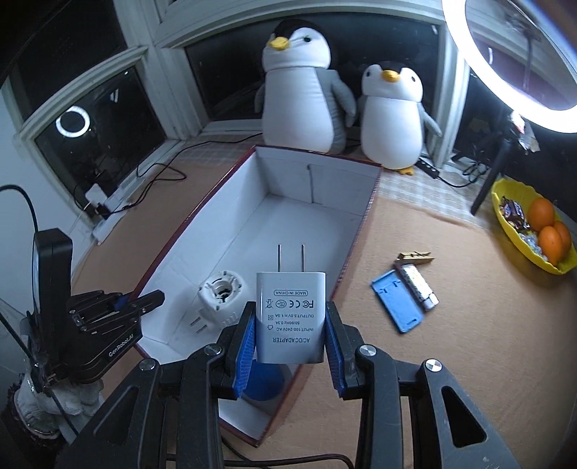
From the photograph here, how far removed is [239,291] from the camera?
0.793 ft

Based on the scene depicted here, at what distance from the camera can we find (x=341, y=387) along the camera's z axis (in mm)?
67

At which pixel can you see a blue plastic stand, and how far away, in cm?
[396, 305], 24.7 cm

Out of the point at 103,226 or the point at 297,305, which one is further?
the point at 103,226

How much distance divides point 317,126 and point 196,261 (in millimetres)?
309

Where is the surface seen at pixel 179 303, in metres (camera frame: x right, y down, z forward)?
(-0.148, 0.070, 0.268)

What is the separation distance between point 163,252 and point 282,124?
0.313 m

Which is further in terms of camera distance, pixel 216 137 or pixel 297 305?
pixel 216 137

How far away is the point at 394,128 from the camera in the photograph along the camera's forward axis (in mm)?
308

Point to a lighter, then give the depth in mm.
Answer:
(416,284), 250 mm

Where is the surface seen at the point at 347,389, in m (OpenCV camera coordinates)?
(0.020, 0.048, 0.065)

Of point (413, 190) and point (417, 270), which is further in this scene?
point (413, 190)

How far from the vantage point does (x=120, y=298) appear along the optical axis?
184mm

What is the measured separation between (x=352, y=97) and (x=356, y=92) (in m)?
0.026

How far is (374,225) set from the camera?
0.321 m

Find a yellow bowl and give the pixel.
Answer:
(505, 216)

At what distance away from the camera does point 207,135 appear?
0.602 m

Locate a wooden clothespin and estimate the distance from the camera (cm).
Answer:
(414,258), 25.9 cm

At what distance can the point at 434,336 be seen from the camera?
21.8 cm

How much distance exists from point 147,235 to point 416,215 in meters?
0.505

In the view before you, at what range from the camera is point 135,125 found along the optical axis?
472 mm
